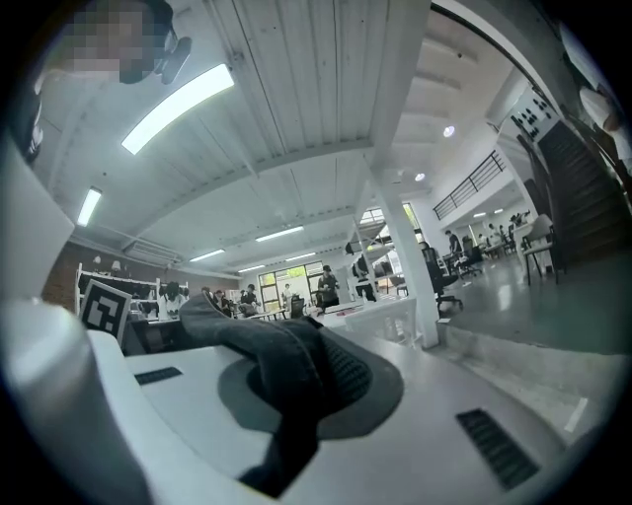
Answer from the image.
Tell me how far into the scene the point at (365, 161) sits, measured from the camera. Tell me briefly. The point at (365, 161) appears at a camera distance of 211.5 cm.
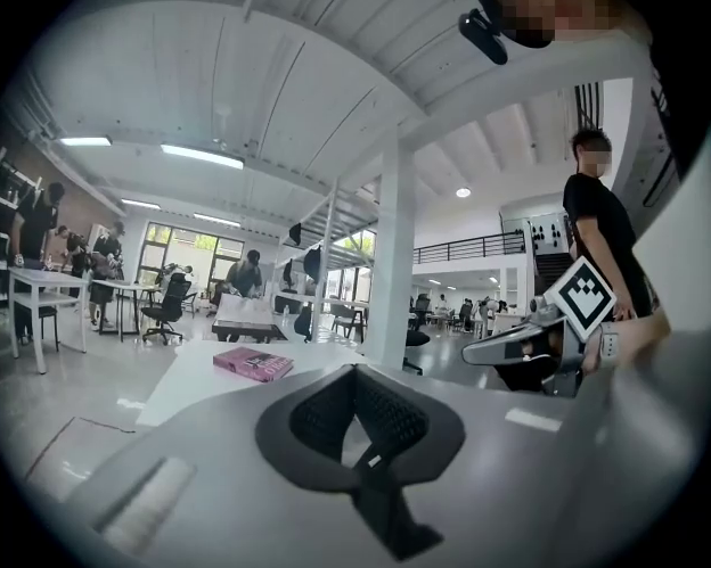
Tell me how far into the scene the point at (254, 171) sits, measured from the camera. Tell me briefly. The point at (254, 171) appears at a camera distance of 204.8 cm.
